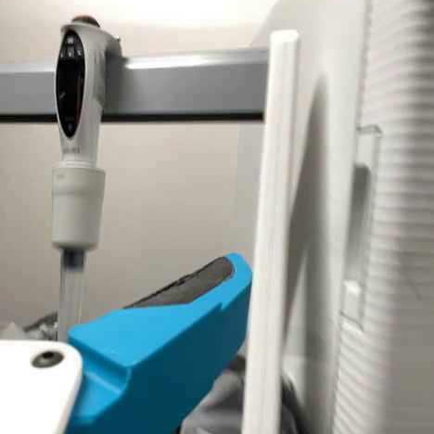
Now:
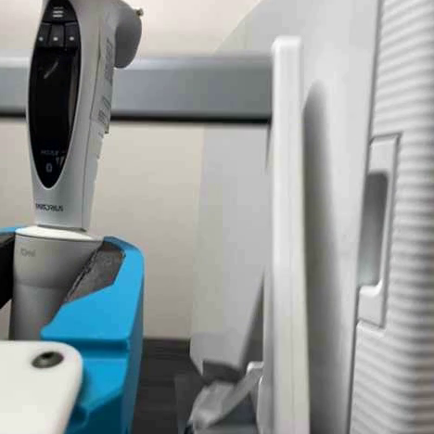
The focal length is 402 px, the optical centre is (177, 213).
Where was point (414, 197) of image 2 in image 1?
[392, 192]
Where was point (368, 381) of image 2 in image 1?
[349, 379]
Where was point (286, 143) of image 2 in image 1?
[275, 137]
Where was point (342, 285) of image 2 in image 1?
[332, 280]
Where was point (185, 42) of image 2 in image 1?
[236, 31]
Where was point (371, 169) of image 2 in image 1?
[357, 161]
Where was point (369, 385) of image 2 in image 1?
[349, 383]
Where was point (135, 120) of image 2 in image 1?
[137, 118]
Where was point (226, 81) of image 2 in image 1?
[222, 76]
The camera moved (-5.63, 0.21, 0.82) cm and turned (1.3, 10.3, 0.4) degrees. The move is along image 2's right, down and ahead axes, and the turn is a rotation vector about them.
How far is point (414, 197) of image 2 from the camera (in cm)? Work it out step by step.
Same point in image 1: (392, 192)
Lens distortion: small
Without the rotation = (392, 192) rotated by (-1.3, -10.3, -0.4) degrees = (306, 201)
Parallax in x = 306 - 414 = -108 px
Pixels from centre = 306 - 177 = 129 px
Depth = (focal length · move right - pixels from centre · move ahead) / parallax = (402 · (-5.63) - 129 · 0.82) / (-108) = (-2263.26 - 105.78) / (-108) = -2369.04 / (-108) = 21.9 cm
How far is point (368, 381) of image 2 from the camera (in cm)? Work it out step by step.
Same point in image 1: (349, 379)
Lens distortion: small
Without the rotation = (349, 379) rotated by (-1.3, -10.3, -0.4) degrees = (271, 379)
Parallax in x = 271 - 368 = -97 px
Pixels from centre = 271 - 177 = 94 px
Depth = (focal length · move right - pixels from centre · move ahead) / parallax = (402 · (-5.63) - 94 · 0.82) / (-97) = (-2263.26 - 77.08) / (-97) = -2340.34 / (-97) = 24.1 cm
